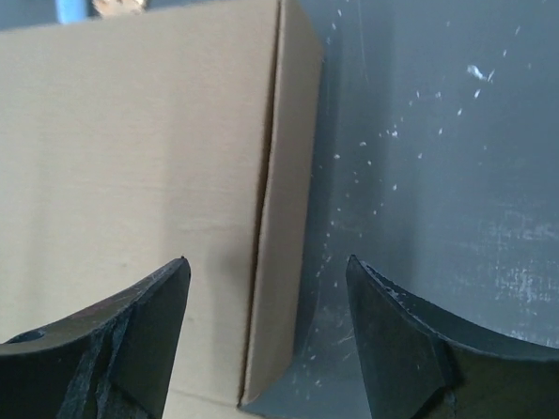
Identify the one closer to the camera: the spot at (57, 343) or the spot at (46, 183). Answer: the spot at (57, 343)
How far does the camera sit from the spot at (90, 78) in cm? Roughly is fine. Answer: 20cm
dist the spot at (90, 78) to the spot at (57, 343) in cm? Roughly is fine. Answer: 17cm
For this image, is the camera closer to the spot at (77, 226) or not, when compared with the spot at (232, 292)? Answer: no
